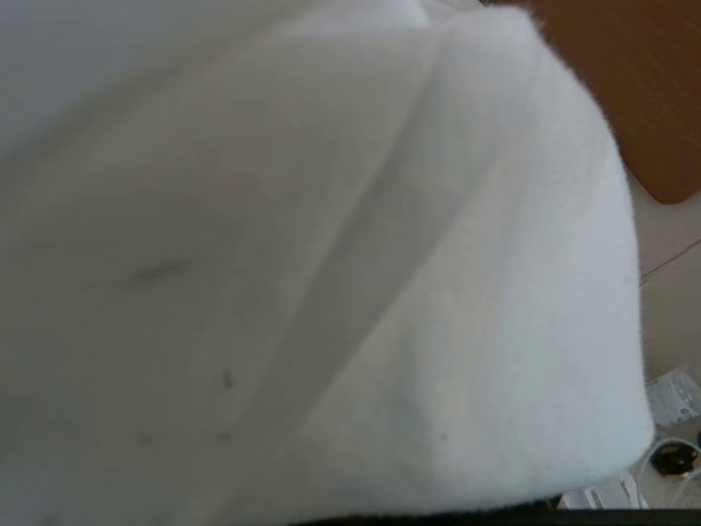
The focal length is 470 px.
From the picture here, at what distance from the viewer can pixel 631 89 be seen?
2.422 feet

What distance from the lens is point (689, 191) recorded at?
0.724 m

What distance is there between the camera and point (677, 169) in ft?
2.380

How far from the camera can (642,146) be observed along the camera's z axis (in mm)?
745

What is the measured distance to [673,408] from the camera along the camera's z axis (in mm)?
752

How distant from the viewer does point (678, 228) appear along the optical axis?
0.751 metres

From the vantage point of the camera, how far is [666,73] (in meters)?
0.702

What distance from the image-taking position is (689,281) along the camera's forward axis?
754mm

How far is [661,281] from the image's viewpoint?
782 millimetres
